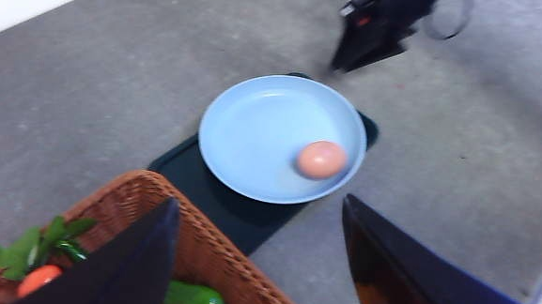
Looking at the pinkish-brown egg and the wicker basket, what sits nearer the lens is the wicker basket.
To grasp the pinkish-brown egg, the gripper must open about 6 centimeters.
